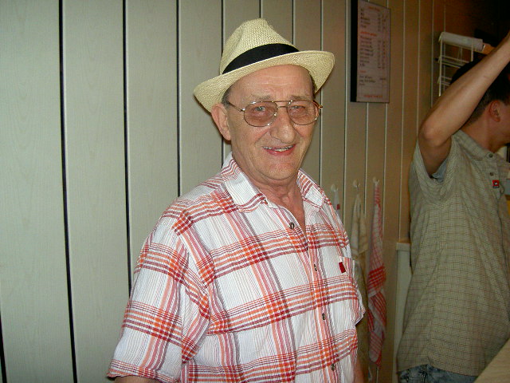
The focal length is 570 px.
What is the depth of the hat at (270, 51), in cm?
105.5
